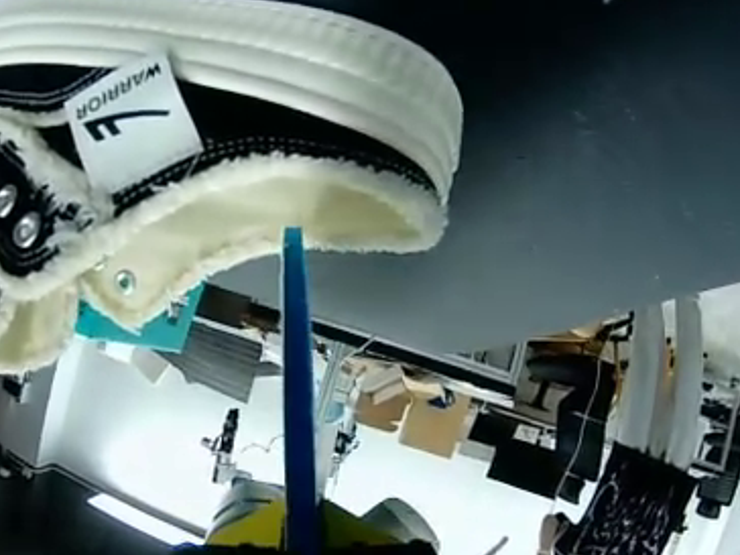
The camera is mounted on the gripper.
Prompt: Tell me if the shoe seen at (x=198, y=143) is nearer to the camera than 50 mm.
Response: no

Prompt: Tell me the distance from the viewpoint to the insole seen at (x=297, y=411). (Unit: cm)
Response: 9.9 cm.

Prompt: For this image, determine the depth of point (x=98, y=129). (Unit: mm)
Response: Roughly 97 mm.

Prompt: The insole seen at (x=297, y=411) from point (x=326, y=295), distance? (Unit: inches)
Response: Roughly 18.4 in.

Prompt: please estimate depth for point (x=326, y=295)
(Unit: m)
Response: About 0.564 m.

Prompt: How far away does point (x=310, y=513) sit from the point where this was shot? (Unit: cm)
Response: I'd estimate 8.3 cm.

